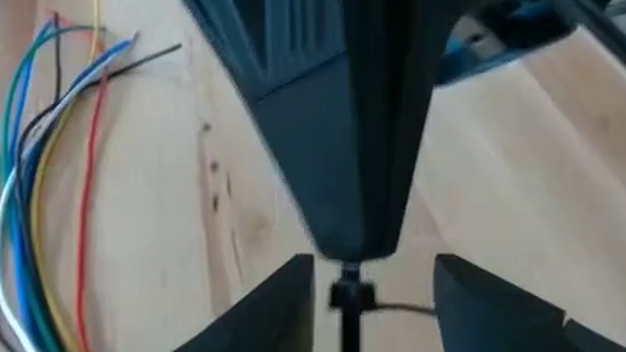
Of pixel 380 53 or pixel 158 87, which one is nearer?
pixel 380 53

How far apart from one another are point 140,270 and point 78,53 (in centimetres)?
16.3

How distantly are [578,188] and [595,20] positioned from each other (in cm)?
14.3

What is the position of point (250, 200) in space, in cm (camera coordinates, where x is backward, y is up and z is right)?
(-23.1, -1.1, -2.9)

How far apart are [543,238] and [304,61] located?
6.24 inches

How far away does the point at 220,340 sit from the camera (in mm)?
66

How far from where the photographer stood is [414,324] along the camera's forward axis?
0.19 meters

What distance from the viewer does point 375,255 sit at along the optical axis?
0.10 metres

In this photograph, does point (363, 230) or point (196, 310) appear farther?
point (196, 310)

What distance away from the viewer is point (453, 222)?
0.22 metres

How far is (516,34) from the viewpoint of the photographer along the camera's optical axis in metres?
0.16

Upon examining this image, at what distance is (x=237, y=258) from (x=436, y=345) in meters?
0.09

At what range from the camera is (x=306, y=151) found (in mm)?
102

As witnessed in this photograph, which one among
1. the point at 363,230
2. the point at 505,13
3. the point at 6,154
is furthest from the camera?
the point at 6,154

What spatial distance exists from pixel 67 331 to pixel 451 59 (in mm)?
176

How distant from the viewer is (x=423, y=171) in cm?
23.8

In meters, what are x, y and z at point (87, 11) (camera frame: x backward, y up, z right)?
(-0.335, 0.108, -0.148)

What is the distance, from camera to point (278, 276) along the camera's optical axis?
9.0cm

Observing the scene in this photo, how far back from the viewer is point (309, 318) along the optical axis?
8.7 centimetres

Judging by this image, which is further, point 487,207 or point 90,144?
point 90,144

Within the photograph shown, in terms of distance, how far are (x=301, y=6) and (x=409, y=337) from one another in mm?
134

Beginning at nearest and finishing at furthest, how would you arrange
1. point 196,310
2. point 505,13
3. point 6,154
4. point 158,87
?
1. point 505,13
2. point 196,310
3. point 6,154
4. point 158,87

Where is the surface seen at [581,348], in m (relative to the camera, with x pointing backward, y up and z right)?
(-0.063, -0.022, 0.035)
